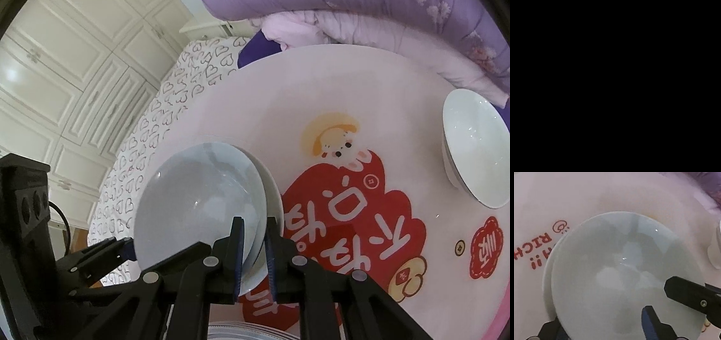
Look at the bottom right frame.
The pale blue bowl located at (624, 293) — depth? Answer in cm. ~15.5 cm
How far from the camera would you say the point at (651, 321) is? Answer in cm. ~9.4 cm
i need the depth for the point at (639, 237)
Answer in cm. ~15.4 cm
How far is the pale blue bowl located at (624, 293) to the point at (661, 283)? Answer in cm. ~3.7 cm
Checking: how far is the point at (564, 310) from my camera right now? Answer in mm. ~102 mm
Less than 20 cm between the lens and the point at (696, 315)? Yes
